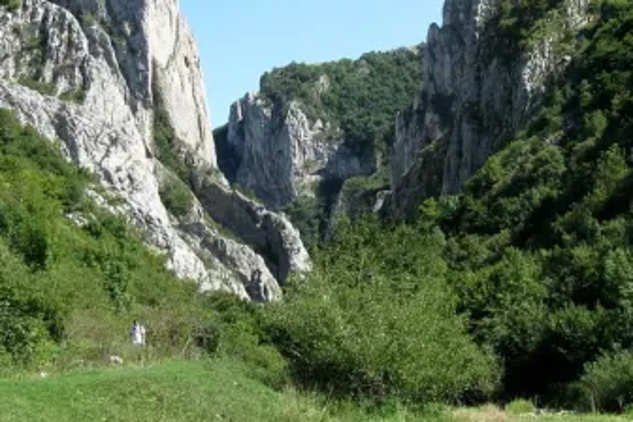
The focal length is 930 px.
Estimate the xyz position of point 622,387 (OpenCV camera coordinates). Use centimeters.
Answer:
(889, 509, 2764)

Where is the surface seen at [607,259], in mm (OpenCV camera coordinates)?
(11023, 1791, 35713)

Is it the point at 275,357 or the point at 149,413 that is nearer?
the point at 149,413

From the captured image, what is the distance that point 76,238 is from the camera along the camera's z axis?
7975cm

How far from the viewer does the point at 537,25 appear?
7751cm

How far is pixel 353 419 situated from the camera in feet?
92.9

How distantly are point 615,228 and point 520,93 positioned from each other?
3458 cm

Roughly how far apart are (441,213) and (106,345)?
96.2 feet

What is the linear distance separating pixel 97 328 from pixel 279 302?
16150 millimetres

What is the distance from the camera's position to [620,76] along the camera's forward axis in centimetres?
5836

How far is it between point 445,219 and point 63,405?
48553 millimetres

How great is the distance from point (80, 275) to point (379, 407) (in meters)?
42.1

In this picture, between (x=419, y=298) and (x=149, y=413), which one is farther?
(x=419, y=298)

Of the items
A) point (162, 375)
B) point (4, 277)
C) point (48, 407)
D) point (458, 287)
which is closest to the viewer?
point (48, 407)

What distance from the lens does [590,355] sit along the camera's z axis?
3446 cm

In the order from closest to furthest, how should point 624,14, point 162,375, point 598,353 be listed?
1. point 162,375
2. point 598,353
3. point 624,14

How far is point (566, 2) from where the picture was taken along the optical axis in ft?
254

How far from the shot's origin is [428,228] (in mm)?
65985

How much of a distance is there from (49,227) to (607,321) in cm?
5005

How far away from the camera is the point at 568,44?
73800mm

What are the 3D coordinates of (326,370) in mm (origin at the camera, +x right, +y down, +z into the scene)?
(359, 5579, 33348)

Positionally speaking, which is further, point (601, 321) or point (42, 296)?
point (42, 296)

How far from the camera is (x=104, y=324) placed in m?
51.2
